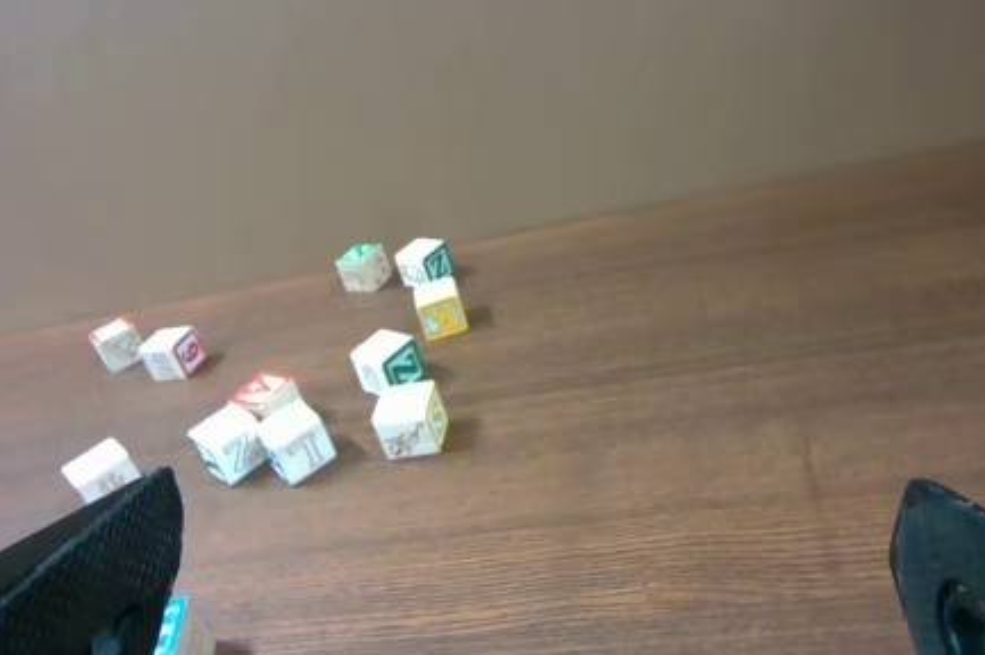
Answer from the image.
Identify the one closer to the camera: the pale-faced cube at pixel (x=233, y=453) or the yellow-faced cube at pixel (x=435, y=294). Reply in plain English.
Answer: Of the pale-faced cube at pixel (x=233, y=453) and the yellow-faced cube at pixel (x=435, y=294), the shallower in depth is the pale-faced cube.
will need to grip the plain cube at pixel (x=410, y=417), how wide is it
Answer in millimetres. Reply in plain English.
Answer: A grasp on the plain cube at pixel (x=410, y=417) requires a jaw opening of about 40 millimeters.
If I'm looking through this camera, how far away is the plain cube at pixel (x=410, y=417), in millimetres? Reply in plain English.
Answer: In this image, the depth of the plain cube at pixel (x=410, y=417) is roughly 386 millimeters.
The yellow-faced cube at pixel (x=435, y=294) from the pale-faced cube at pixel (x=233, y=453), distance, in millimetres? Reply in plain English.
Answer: In the real scene, the yellow-faced cube at pixel (x=435, y=294) and the pale-faced cube at pixel (x=233, y=453) are separated by 163 millimeters, point to point.
